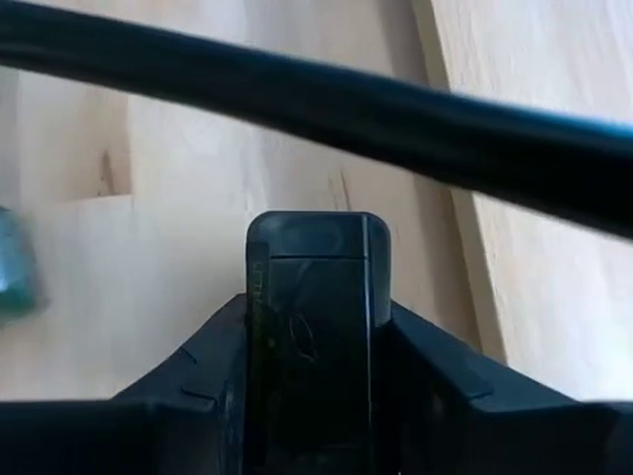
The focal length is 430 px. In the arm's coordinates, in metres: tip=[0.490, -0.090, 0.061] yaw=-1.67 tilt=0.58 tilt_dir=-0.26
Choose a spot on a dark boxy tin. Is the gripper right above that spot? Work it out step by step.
Dark boxy tin: at (317, 310)
Spot straight below the gripper: (315, 312)
Gap right in the picture ≈ -0.004 m
Gap up in the picture ≈ 0.000 m
Picture right, in the arm's axes = (cos(yaw), sin(yaw)) = (cos(-1.67), sin(-1.67)) = (-0.099, -0.995)
Picture up, in the arm's axes = (-sin(yaw), cos(yaw)) = (0.995, -0.099)
Move = gap right · picture right + gap up · picture up = -0.004 · (-0.099, -0.995) + 0.000 · (0.995, -0.099) = (0.000, 0.004) m
Target = tip + move = (0.490, -0.090) + (0.000, 0.004) = (0.490, -0.086) m
Length of the move = √(0.000² + 0.004²) = 0.004 m
Lined up (within 0.02 m)? 0.004 < 0.02, so yes
